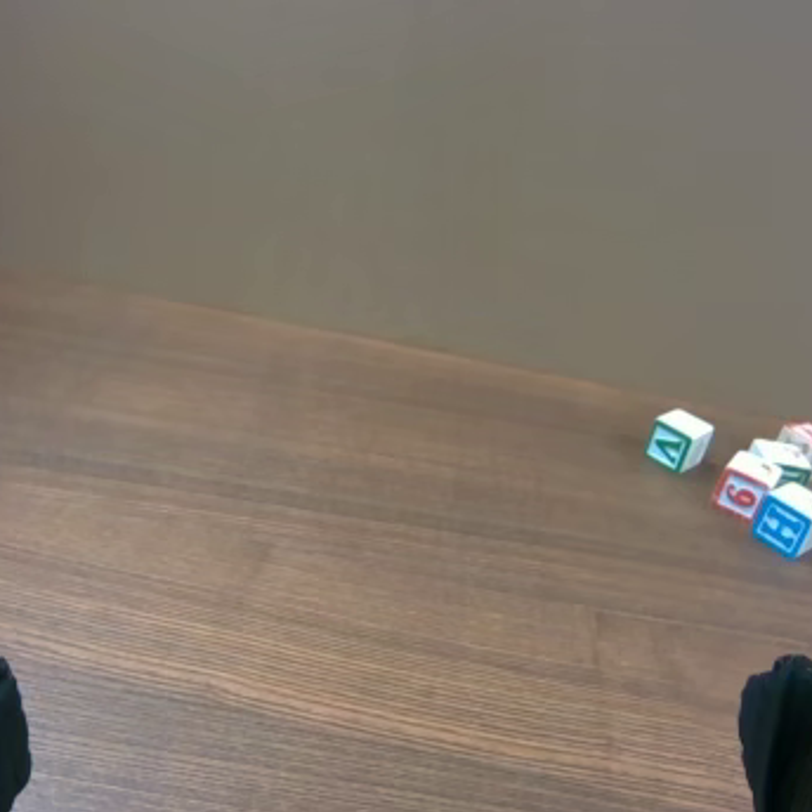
Operator: how much to nudge the hand left or right for the red-faced cube located at (x=749, y=480)
A. right by 21.8 cm B. left by 21.8 cm
Robot: A.
Operator: If the end effector travels 20 cm straight along where it's pointed, does it stop short of the red-faced cube located at (x=749, y=480)?
A. No B. Yes
Robot: B.
